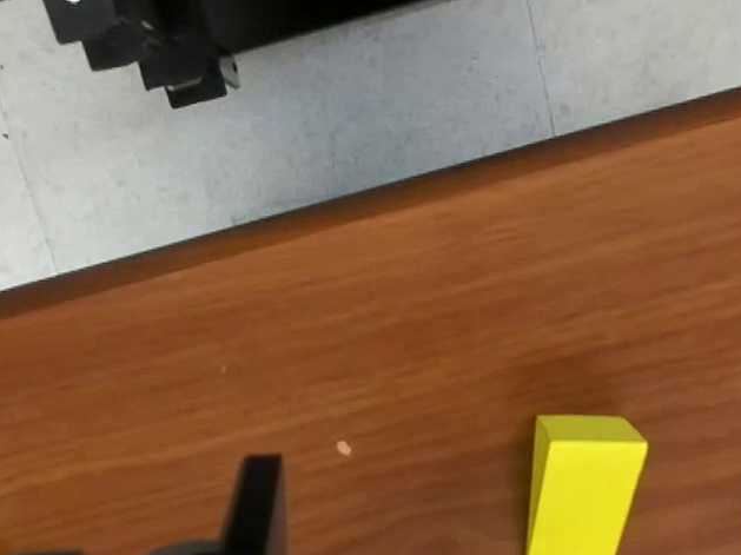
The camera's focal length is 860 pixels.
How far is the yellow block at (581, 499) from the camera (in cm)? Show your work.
True size ≈ 3.1 cm
Endpoints: (531, 496), (631, 503)
Size in the image = √((631 − 531)² + (503 − 496)²) = 100 px
Distance = focal length × true size / size in the image = 860 × 3.1 / 100 = 26.7 cm
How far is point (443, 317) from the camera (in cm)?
28.5
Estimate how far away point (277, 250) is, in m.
0.28
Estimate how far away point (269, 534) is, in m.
0.13
